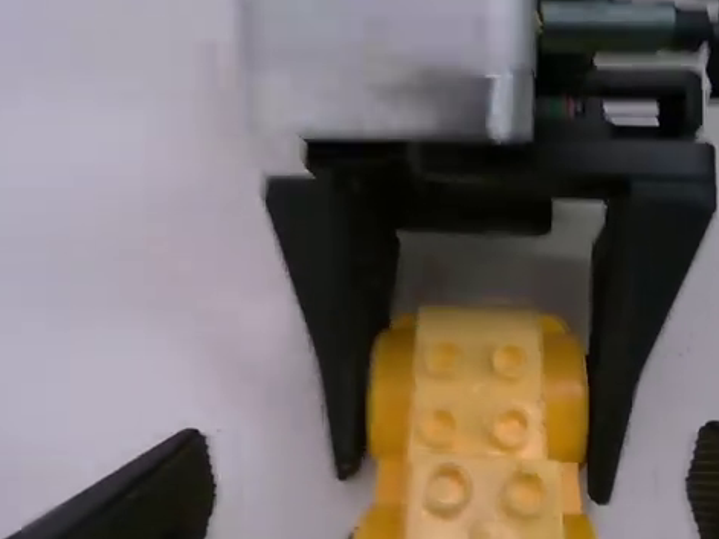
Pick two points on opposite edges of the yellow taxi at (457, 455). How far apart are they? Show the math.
Real size ~ 5.1 cm
Endpoints: (371, 455), (585, 455)
Size in pixels = 585 - 371 = 214 px
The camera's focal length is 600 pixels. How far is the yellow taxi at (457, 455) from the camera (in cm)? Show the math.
Depth = focal length * real size / size in pixels = 600 * 5.1 / 214 = 14.3 cm
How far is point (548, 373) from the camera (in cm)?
14.0
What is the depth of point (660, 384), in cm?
17.9
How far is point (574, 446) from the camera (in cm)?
13.7
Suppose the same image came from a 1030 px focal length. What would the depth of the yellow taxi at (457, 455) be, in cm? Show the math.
Depth = focal length * real size / size in pixels = 1030 * 5.1 / 214 = 24.5 cm
